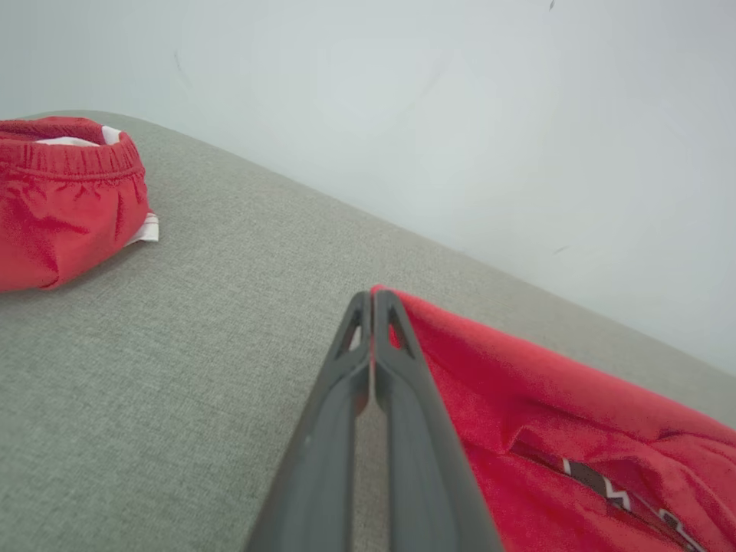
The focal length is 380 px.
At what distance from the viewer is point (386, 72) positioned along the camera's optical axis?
466 millimetres

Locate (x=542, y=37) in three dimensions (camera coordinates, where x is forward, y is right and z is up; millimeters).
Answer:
(421, 196, 268)

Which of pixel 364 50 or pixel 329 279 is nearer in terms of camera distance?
pixel 329 279

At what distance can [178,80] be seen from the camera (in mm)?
510

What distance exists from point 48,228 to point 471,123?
45.0 cm

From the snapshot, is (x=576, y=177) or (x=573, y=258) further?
(x=573, y=258)

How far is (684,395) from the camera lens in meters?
0.326

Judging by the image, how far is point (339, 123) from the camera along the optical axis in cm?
50.7

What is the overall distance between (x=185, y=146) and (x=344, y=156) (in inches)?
8.61

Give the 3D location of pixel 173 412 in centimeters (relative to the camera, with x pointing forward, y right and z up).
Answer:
(16.0, -8.6, -6.0)

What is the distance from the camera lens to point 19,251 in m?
0.169

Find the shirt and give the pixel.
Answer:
[566, 415]

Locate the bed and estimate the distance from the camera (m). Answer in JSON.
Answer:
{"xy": [106, 383], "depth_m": 0.161}

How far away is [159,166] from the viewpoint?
31.8 cm

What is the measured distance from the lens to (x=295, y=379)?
0.632 feet

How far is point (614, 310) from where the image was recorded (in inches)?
22.70

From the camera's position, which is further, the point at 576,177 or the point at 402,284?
the point at 576,177

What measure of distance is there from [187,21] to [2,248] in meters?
0.438

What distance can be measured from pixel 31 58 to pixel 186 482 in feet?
2.257
